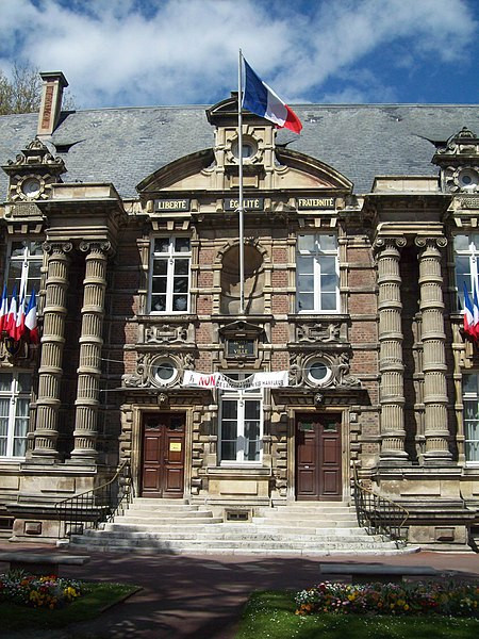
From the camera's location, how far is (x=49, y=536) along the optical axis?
55.6 feet

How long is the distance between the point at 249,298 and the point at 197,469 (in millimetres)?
4834

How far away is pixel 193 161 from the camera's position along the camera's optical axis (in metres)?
20.7

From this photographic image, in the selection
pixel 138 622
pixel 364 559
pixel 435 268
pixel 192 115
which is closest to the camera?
pixel 138 622

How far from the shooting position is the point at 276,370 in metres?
19.1

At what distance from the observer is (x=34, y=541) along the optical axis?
16891 millimetres

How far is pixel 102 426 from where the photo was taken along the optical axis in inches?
753

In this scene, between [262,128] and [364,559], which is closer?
[364,559]

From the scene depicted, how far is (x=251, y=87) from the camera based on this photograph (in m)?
19.7

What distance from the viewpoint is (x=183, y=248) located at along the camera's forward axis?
20.5 metres

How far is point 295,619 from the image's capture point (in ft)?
27.4

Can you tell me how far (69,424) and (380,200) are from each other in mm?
9952

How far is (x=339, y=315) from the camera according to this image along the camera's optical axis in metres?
19.3

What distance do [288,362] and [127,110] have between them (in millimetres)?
11905

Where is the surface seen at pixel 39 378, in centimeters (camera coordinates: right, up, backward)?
(-512, -152, -1881)

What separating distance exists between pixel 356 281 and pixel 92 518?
29.5 ft

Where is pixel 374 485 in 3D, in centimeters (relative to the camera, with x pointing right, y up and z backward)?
(331, -407, -1802)

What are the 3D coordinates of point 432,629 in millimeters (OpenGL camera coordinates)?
(2075, -3333, -7879)

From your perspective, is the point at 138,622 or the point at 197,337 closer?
the point at 138,622

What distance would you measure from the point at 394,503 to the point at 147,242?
9522mm

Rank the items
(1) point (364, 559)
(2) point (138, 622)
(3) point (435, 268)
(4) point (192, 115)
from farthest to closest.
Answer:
1. (4) point (192, 115)
2. (3) point (435, 268)
3. (1) point (364, 559)
4. (2) point (138, 622)

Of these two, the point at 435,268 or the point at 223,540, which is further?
the point at 435,268

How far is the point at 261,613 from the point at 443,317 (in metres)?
11.7
